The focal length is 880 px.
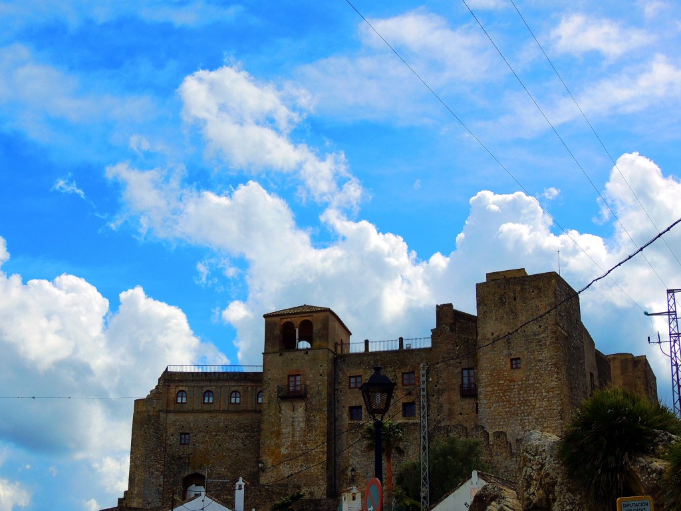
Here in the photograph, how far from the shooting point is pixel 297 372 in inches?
2061

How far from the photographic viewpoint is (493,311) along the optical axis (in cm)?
4681

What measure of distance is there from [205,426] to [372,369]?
11483 millimetres

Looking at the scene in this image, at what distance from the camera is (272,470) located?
166ft

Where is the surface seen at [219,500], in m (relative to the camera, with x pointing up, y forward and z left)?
(-12.13, 43.47, 5.99)

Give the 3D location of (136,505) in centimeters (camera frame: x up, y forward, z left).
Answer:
(-1524, 5344, 1248)

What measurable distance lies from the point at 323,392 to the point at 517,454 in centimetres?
1268

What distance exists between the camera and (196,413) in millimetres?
55812

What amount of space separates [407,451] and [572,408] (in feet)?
31.5

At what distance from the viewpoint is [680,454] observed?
16.5 m

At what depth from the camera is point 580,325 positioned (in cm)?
4919

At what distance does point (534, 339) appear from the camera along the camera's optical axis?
45.3m

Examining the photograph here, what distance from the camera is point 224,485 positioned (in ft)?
176

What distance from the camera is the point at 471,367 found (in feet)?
159

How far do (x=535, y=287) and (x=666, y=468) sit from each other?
29.0 metres

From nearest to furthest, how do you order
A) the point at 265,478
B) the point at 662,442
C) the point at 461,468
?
the point at 662,442, the point at 461,468, the point at 265,478

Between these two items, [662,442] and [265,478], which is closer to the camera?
[662,442]

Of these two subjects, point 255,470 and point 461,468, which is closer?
point 461,468

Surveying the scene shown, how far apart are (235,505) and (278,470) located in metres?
5.98

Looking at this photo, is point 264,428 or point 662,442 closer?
point 662,442

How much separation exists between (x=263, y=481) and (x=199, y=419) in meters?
7.22

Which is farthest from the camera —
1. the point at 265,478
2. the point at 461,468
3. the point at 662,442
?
the point at 265,478

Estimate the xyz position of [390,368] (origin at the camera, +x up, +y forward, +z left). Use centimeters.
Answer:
(-664, 5162, -292)
